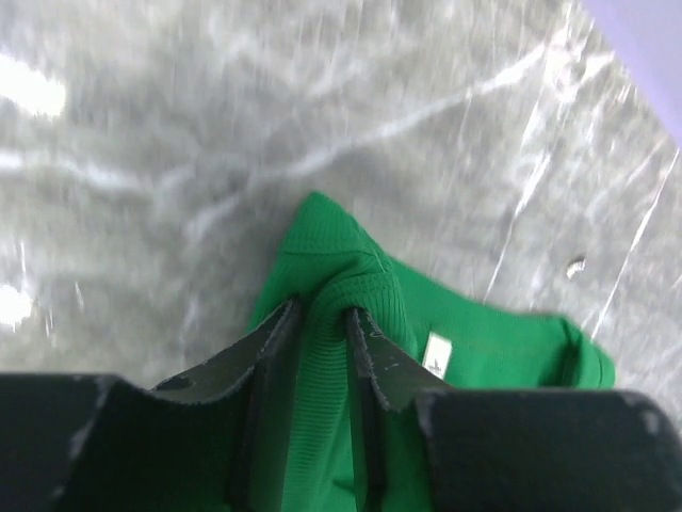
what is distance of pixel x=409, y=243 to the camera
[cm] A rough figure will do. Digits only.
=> 17
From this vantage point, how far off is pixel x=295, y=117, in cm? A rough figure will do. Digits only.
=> 14
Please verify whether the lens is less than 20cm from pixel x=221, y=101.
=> Yes
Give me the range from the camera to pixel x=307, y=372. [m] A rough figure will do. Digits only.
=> 0.16
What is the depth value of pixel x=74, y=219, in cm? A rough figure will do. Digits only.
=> 12
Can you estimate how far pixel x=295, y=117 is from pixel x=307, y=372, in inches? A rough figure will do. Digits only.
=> 4
